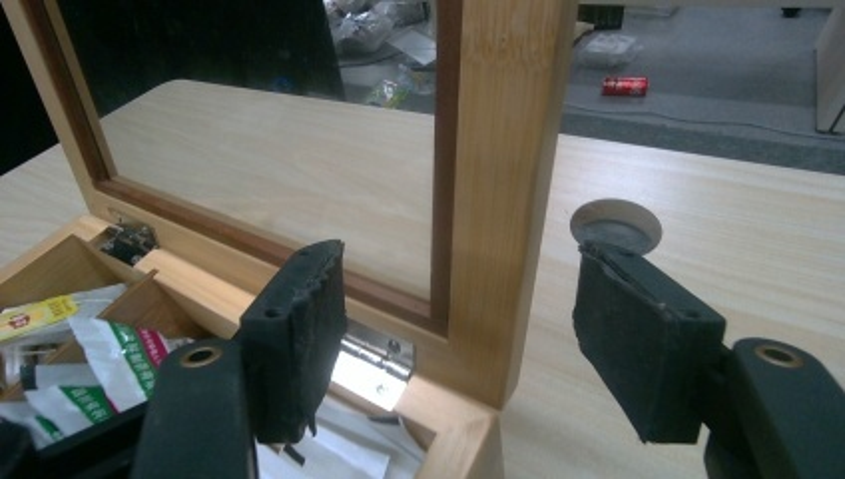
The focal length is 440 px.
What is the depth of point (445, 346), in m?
0.12
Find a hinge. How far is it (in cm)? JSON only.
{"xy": [373, 360], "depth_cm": 13.3}
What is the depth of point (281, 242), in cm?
15.2
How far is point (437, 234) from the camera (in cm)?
10.4
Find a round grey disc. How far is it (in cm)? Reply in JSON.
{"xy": [618, 226], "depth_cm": 26.5}
